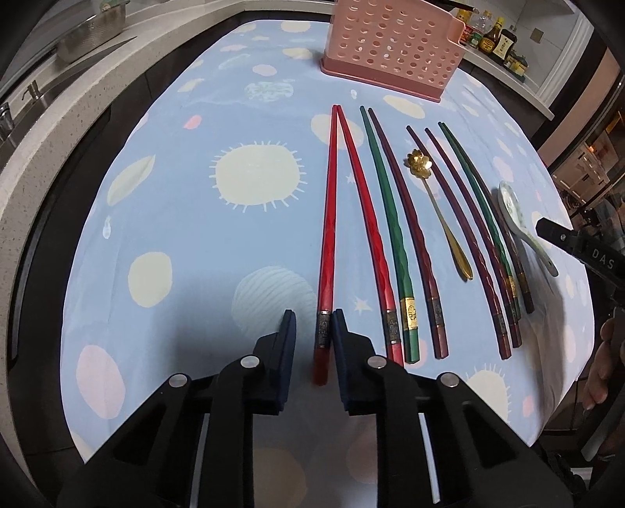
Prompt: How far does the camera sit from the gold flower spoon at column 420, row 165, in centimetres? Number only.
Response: 18

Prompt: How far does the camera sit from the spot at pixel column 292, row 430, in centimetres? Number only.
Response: 10

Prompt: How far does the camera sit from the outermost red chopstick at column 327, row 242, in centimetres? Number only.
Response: 15

